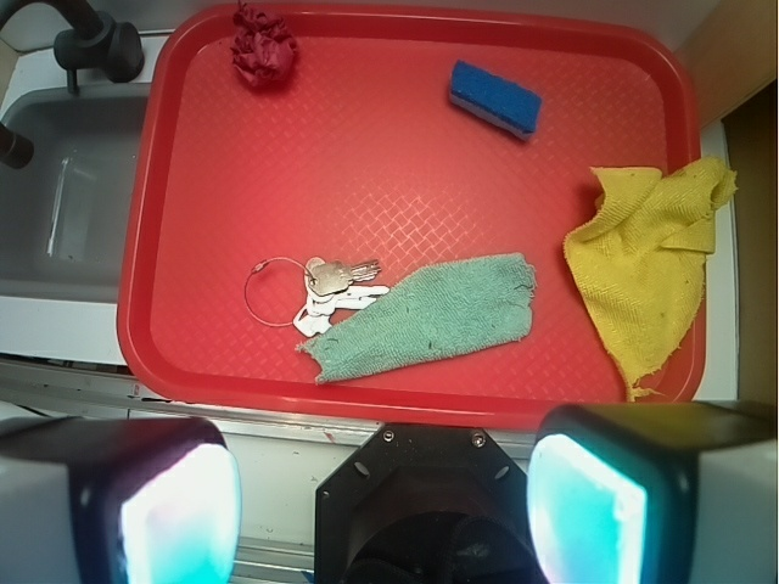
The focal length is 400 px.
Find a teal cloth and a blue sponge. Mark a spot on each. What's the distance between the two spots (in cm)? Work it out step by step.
Teal cloth: at (432, 316), depth ≈ 27.5 cm
Blue sponge: at (497, 100), depth ≈ 28.4 cm
Offset in the image plane ≈ 16.3 cm
Depth offset = 28.4 - 27.5 = 0.9 cm
Total distance = √(offset in the image plane² + depth offset²) = √(16.3² + 0.9²) = 16.3 cm
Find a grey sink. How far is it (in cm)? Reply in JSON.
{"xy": [67, 208], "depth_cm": 30.8}
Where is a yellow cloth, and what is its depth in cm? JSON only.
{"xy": [651, 267], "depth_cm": 26.4}
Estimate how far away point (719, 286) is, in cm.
29.1
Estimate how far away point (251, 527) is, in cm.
27.5
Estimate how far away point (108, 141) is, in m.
0.31
